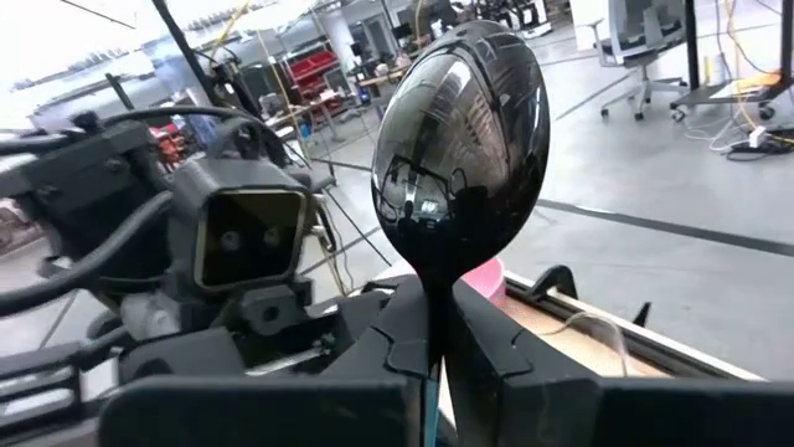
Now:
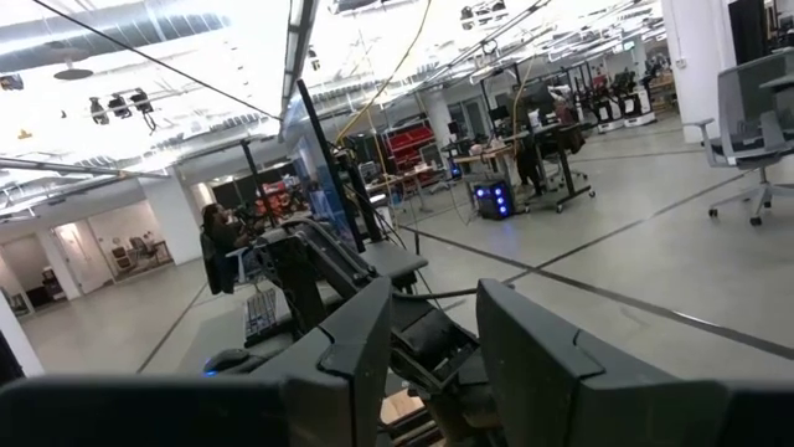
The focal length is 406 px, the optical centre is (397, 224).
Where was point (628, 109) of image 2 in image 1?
[526, 20]
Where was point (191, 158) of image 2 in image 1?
[51, 105]
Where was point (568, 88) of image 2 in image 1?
[469, 1]
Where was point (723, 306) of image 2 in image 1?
[616, 195]
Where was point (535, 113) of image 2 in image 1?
[438, 24]
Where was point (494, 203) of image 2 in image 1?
hidden
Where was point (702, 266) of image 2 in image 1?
[598, 162]
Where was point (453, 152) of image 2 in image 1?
[359, 76]
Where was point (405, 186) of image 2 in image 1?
[313, 117]
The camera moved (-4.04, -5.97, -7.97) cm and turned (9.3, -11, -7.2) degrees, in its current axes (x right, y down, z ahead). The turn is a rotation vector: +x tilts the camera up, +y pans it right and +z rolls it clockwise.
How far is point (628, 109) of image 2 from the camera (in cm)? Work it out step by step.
In image 1: (526, 20)
Lens distortion: small
With the camera's turn undone = (526, 20) rotated by (-9.3, 11, 7.2) degrees = (629, 106)
Parallax in y = 106 − 109 = -3 px, too small to triangulate
Depth ≈ 629.2 cm
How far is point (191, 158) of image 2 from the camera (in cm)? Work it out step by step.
In image 1: (51, 105)
Lens distortion: small
With the camera's turn undone = (51, 105) rotated by (-9.3, 11, 7.2) degrees = (188, 153)
Parallax in y = 153 − 158 = -5 px, too small to triangulate
Depth ≈ 532.1 cm
